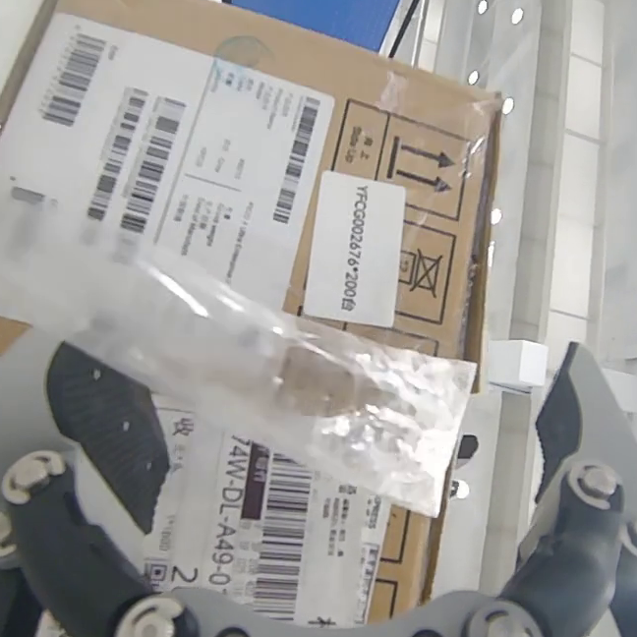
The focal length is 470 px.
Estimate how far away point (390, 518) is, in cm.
14.4
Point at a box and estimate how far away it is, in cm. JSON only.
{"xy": [218, 132], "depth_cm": 15.1}
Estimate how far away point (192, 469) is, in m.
0.13
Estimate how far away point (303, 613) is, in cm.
13.4
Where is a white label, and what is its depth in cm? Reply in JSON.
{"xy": [358, 233], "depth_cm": 15.6}
